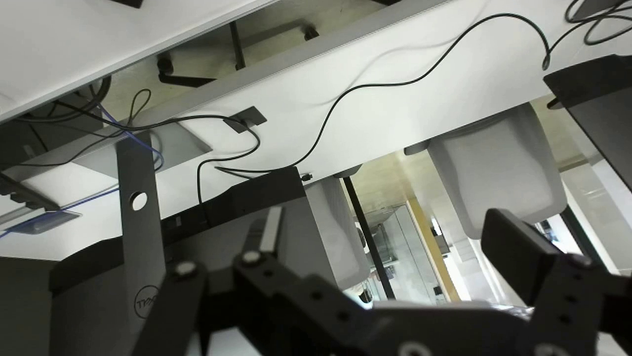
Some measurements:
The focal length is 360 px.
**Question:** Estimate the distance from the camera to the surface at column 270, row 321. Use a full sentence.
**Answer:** The camera is separated from the surface at column 270, row 321 by 10.7 cm.

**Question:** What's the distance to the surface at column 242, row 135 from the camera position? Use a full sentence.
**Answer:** The estimated depth of the surface at column 242, row 135 from the camera is 86.1 cm.

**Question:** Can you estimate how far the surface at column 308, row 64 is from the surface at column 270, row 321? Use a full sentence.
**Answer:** A straight line from the surface at column 270, row 321 to the surface at column 308, row 64 would be 64.6 cm long.

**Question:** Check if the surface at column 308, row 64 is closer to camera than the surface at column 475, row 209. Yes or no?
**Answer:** yes

